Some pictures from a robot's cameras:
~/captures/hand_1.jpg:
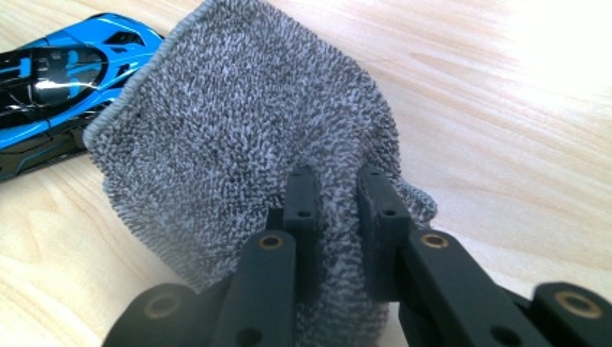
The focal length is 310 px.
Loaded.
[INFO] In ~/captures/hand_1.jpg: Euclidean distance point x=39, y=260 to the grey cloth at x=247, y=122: 0.128 metres
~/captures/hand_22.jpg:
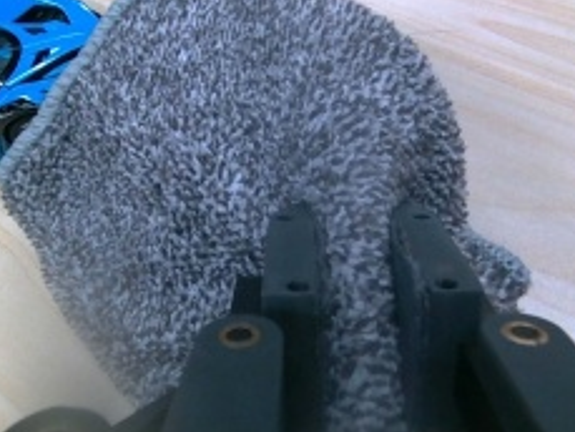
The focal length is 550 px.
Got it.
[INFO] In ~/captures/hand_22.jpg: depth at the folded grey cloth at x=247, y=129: 0.106 metres
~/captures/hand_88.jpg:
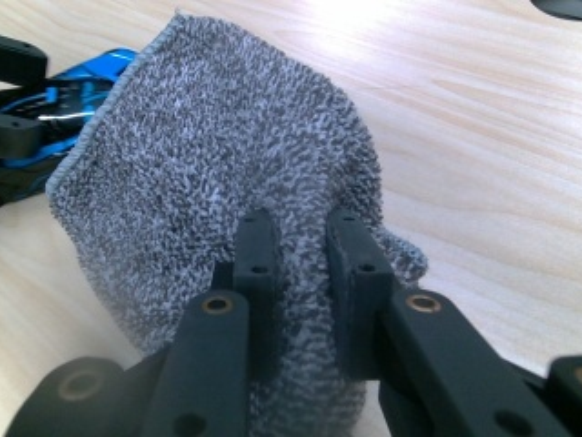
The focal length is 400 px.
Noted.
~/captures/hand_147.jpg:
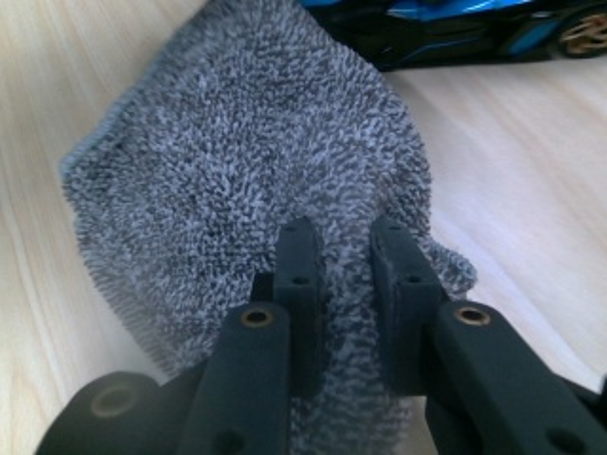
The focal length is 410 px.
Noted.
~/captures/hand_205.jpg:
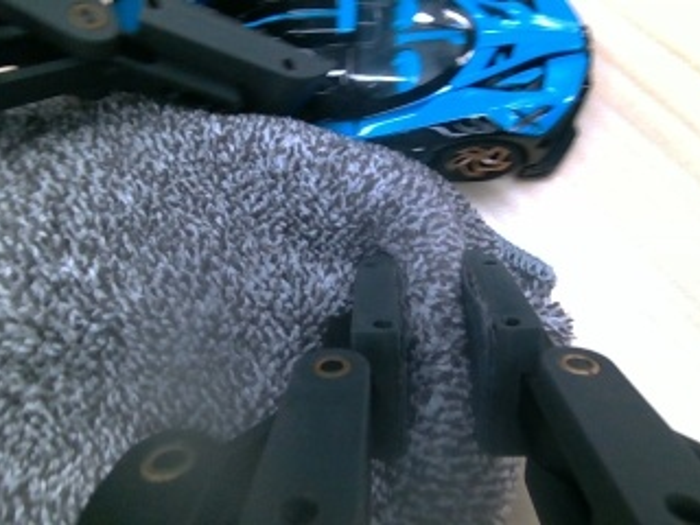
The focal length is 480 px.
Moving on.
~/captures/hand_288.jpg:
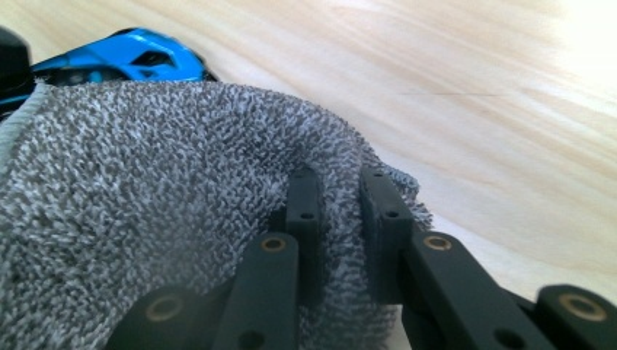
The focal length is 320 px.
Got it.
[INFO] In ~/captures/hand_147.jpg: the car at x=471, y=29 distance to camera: 0.143 metres
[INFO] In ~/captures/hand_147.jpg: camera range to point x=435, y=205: 0.139 metres
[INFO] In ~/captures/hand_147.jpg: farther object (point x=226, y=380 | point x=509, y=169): point x=509, y=169
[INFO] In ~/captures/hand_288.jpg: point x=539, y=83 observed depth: 0.137 metres
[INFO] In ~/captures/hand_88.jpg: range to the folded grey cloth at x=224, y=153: 0.104 metres
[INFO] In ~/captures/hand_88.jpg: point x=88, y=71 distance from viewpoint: 0.211 metres
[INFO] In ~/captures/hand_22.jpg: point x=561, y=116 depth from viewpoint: 0.174 metres
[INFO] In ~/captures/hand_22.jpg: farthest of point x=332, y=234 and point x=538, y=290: point x=538, y=290
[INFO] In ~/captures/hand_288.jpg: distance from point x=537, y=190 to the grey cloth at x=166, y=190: 0.132 metres
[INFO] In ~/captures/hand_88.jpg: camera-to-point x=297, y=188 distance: 0.095 metres
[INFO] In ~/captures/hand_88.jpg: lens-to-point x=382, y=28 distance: 0.231 metres
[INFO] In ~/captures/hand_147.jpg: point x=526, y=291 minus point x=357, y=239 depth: 0.029 metres
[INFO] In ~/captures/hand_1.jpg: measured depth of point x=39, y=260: 0.147 metres
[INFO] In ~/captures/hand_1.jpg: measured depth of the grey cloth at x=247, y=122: 0.107 metres
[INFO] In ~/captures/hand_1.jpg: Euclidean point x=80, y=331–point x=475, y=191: 0.182 metres
